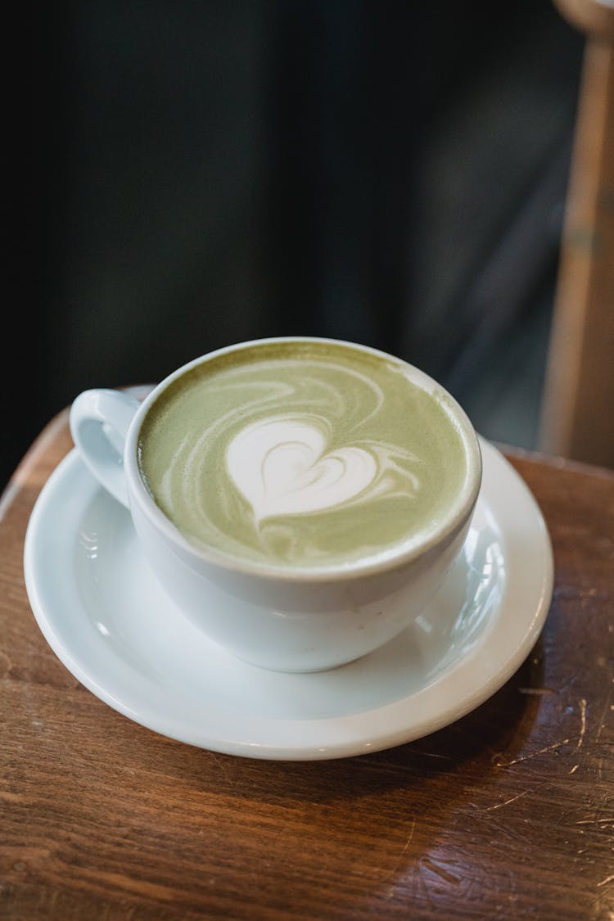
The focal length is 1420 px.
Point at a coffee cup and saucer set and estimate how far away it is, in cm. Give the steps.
Location: (286, 554)
Edge pixels: (28, 536), (550, 573)
Size in the image = √((550 - 28)² + (573 - 536)²) = 523 px
True size ≈ 15.3 cm
Depth = focal length · true size / size in the image = 1420 · 15.3 / 523 = 41.5 cm
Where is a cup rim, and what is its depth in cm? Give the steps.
Location: (322, 570)
Edge pixels: (126, 479), (480, 485)
Size in the image = √((480 - 126)² + (485 - 479)²) = 354 px
True size ≈ 9.6 cm
Depth = focal length · true size / size in the image = 1420 · 9.6 / 354 = 38.5 cm
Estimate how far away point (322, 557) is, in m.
0.384
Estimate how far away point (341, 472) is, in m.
0.415
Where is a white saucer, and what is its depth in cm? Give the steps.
Location: (264, 702)
Edge pixels: (38, 621), (532, 640)
Size in the image = √((532 - 38)² + (640 - 621)²) = 494 px
True size ≈ 14.6 cm
Depth = focal length · true size / size in the image = 1420 · 14.6 / 494 = 42.0 cm
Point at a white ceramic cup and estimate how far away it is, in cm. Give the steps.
Location: (260, 591)
Edge pixels: (75, 444), (418, 613)
Size in the image = √((418 - 75)² + (613 - 444)²) = 382 px
True size ≈ 10.5 cm
Depth = focal length · true size / size in the image = 1420 · 10.5 / 382 = 39.0 cm
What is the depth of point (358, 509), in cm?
40.2
